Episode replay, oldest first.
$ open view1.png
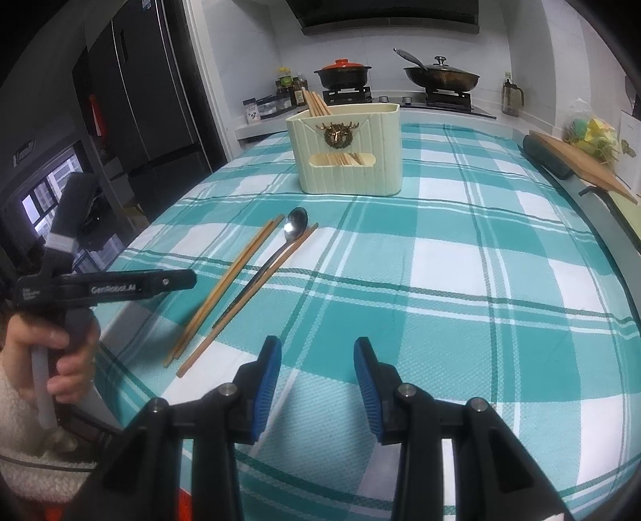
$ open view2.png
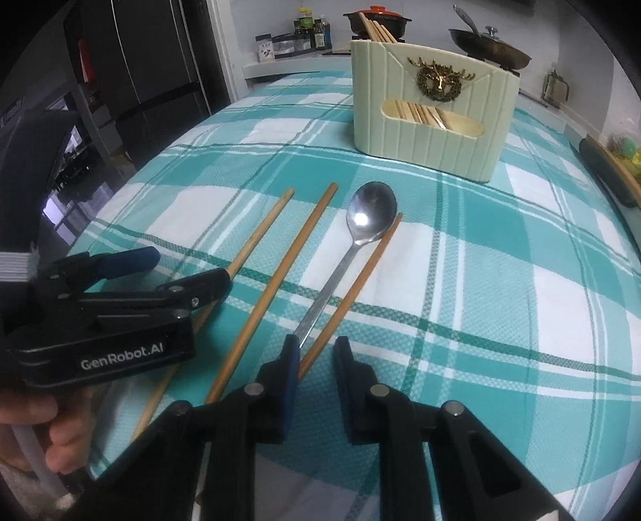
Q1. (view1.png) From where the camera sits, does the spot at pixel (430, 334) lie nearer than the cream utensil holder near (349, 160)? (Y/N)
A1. Y

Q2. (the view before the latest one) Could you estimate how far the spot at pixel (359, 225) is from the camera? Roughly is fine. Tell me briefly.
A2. It's roughly 29 cm from the lens.

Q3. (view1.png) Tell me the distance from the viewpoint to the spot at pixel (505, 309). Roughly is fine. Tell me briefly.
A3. Depth: 17 cm.

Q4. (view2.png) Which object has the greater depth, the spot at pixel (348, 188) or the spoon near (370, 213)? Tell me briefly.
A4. That's the spot at pixel (348, 188).

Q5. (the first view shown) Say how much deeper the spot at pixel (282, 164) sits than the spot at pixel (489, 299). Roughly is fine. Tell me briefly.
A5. Around 33 cm deeper.

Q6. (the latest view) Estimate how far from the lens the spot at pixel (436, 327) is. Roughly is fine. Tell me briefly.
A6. The spot at pixel (436, 327) sits about 13 cm away.

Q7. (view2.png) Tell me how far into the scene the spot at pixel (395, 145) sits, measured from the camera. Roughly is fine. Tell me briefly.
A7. I'd say 21 cm.

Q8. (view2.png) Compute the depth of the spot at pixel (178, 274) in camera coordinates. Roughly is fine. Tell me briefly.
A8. Its depth is about 17 cm.

